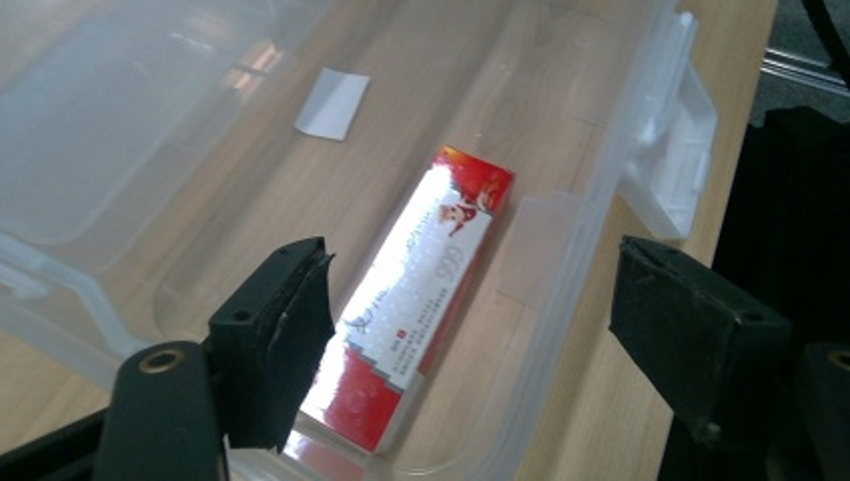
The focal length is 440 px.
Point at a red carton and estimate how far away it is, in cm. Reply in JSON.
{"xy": [385, 343], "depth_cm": 18.5}
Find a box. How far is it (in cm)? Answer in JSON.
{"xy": [163, 185], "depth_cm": 25.4}
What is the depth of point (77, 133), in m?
0.273
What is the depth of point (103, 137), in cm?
27.1
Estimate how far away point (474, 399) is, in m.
0.198
